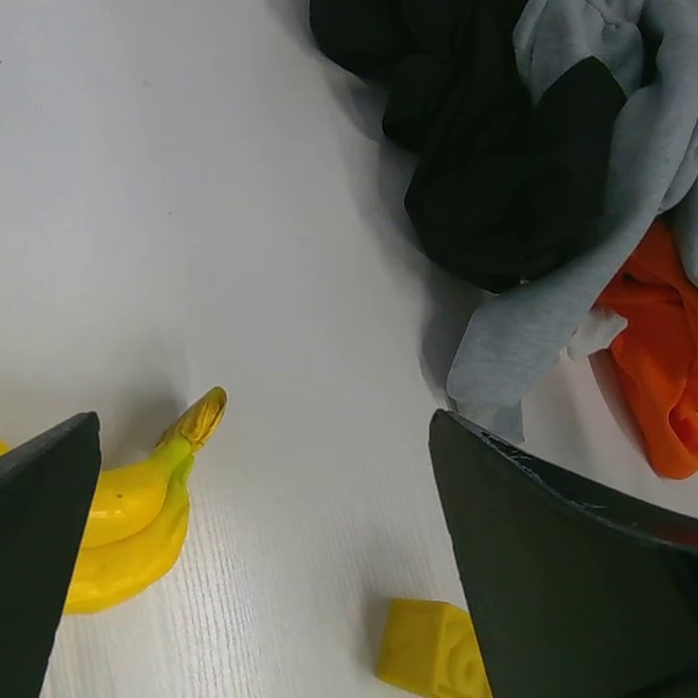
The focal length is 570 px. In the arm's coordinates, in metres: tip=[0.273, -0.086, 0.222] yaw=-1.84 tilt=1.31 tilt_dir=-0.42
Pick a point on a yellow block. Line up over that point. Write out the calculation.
Yellow block: pixel (431, 655)
Where the gripper would land: (119, 494)
Error right in the image: about 0.210 m
Error up in the image: about -0.082 m
Image right, in the arm's axes = (cos(yaw), sin(yaw)) = (cos(-1.84), sin(-1.84)) = (-0.266, -0.964)
Image up, in the arm's axes = (-sin(yaw), cos(yaw)) = (0.964, -0.266)
Move = error right * image right + error up * image up = 0.210 * (-0.266, -0.964) + (-0.082) * (0.964, -0.266) = (-0.135, -0.181) m
New position = tip + move = (0.273, -0.086) + (-0.135, -0.181) = (0.138, -0.267) m
Length of the move = sqrt((-0.135)^2 + (-0.181)^2) = 0.226 m
Lined up already (within 0.02 m)? 0.226 >= 0.02, so no
